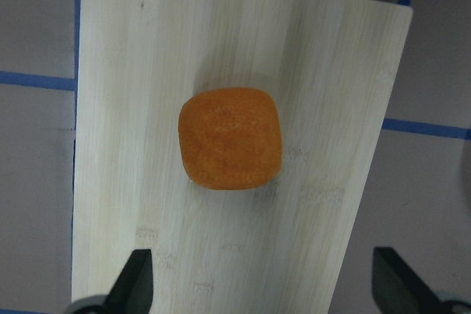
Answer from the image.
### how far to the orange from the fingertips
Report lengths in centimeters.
The distance from the fingertips to the orange is 6.8 cm.

